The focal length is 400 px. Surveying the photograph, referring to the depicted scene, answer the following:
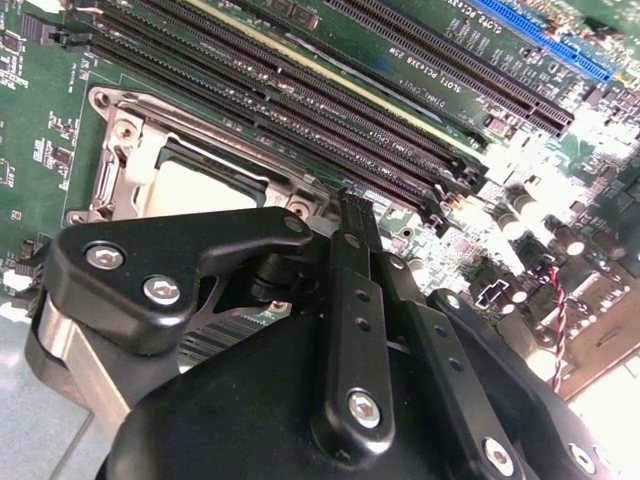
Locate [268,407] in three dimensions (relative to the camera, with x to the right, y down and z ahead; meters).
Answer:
(-0.008, 0.028, 0.065)

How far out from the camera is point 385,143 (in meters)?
0.144

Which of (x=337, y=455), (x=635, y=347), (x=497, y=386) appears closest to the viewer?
(x=337, y=455)

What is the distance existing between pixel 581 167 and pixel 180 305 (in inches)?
5.87

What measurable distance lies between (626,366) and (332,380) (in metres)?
0.138

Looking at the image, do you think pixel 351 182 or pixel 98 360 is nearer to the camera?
pixel 98 360

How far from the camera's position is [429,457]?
0.069 metres

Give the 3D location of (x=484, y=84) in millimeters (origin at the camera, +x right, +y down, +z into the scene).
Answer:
(53, -48, 125)

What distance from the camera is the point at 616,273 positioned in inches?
6.08

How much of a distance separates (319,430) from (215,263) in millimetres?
46

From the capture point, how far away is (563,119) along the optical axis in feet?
0.422

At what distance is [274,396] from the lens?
0.067 meters

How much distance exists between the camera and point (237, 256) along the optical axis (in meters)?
0.099

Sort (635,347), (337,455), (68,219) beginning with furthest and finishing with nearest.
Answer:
(68,219) > (635,347) > (337,455)

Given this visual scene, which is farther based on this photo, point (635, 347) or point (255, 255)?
point (635, 347)

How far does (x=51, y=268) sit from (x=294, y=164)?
95 millimetres

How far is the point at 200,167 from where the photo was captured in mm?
148

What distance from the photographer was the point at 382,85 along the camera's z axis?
0.135 meters

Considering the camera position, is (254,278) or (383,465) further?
(254,278)

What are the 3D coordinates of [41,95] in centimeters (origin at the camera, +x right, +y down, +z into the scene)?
(-10.1, -5.2, 14.3)

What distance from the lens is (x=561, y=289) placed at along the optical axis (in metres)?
0.144

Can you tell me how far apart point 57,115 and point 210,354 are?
12.7 centimetres

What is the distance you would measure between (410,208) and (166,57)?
0.102m
